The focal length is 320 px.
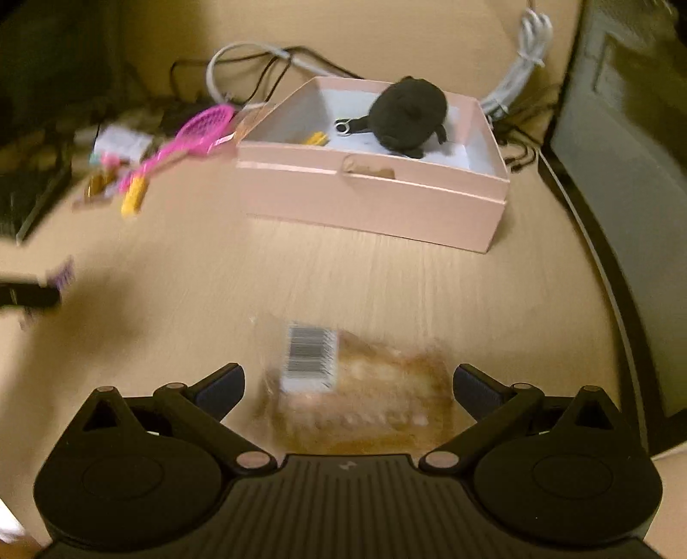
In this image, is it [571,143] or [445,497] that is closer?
[445,497]

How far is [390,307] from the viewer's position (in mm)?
200

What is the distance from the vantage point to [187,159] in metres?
0.319

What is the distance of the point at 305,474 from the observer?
0.172ft

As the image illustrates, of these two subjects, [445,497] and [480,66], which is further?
[480,66]

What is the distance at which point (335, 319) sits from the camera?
0.637 feet

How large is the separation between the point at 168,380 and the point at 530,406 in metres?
0.184

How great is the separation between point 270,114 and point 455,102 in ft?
0.674

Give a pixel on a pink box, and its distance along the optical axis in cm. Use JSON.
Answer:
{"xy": [378, 194], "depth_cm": 20.9}

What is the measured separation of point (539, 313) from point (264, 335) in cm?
18.8

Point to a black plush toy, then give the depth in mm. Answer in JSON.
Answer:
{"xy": [408, 116], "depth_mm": 273}

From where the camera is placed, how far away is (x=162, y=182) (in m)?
0.291

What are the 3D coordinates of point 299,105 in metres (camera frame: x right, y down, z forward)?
(-0.051, -0.192, 0.290)

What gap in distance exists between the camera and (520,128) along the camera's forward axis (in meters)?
0.346

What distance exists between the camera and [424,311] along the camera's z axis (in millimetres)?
198

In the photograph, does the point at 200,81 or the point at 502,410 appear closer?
the point at 502,410

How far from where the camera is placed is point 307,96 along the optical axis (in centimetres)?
30.4

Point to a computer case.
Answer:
(623, 172)

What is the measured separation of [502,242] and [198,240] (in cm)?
24.8

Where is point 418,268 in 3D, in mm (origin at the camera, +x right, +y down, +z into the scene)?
(50, -15, 220)

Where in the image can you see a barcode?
(310, 357)
